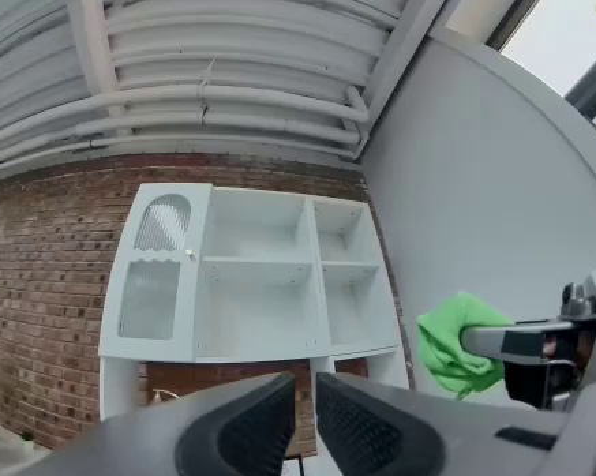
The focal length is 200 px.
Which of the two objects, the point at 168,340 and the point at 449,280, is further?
the point at 449,280

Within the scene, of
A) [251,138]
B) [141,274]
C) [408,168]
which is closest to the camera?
[141,274]

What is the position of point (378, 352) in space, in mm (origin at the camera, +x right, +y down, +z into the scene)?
(284, 396, 620)

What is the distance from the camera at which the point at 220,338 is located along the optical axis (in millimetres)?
737

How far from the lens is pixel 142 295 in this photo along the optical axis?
53.6 centimetres

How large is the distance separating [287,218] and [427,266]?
2.562ft

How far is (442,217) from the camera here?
92.9 cm

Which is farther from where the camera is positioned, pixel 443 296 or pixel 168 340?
pixel 443 296

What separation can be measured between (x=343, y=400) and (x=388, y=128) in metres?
1.717

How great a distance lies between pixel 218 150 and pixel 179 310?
4.120ft

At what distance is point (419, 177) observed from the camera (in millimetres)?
1100

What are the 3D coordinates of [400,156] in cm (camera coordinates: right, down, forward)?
(66.6, -55.9, 126.2)

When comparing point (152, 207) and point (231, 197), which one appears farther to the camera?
point (231, 197)

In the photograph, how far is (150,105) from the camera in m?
1.119

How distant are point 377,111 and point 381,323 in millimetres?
1451

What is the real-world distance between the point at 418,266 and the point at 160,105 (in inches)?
73.76

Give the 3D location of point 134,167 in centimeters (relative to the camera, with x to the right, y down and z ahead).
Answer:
(-112.4, -52.7, 121.5)

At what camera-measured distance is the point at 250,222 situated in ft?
3.339

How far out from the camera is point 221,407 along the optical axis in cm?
5.9

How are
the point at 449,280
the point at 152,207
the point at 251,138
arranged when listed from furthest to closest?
the point at 251,138, the point at 449,280, the point at 152,207

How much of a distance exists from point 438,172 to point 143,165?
71.73 inches

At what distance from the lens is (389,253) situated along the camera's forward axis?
1.282 meters

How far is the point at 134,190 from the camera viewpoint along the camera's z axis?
1.113 metres
